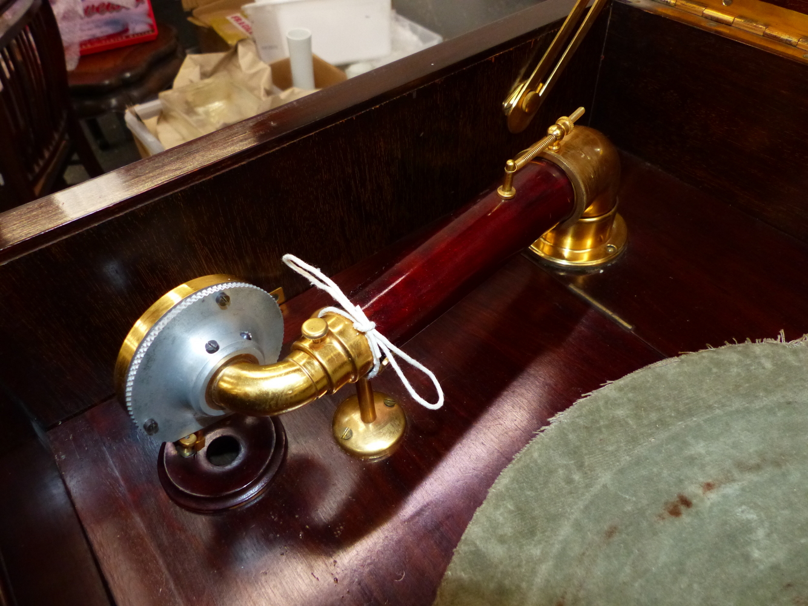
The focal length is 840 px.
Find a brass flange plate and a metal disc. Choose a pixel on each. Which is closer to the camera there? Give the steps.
Brass flange plate: pixel (584, 254), depth ≈ 58.5 cm
Metal disc: pixel (197, 355), depth ≈ 42.0 cm
Compare the depths: 42.0 < 58.5
Answer: metal disc
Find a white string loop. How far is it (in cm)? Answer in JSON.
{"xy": [365, 329], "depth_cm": 42.4}
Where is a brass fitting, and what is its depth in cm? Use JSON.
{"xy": [294, 372], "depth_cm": 41.3}
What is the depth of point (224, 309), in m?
0.428
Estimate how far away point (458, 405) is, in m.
0.509
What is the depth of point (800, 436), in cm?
48.0
